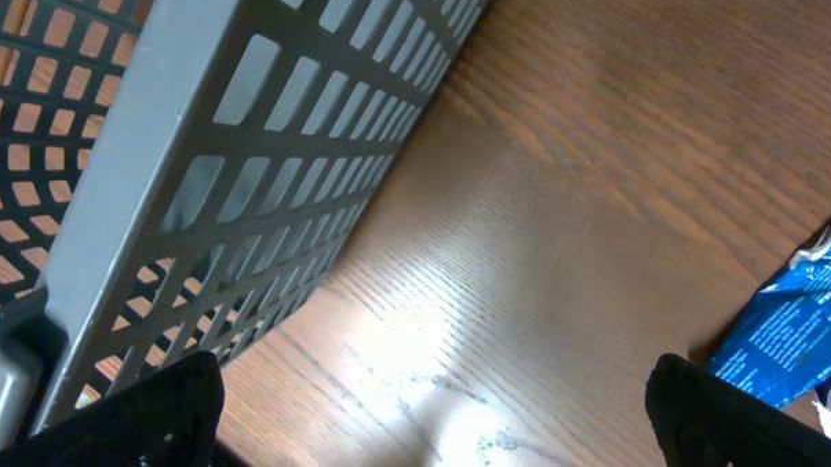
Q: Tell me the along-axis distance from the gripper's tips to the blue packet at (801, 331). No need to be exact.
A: Approximately 15 centimetres.
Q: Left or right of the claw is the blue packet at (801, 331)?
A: Hmm, right.
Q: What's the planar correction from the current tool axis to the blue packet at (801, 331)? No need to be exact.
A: You'd move 23 centimetres to the right and 11 centimetres down.
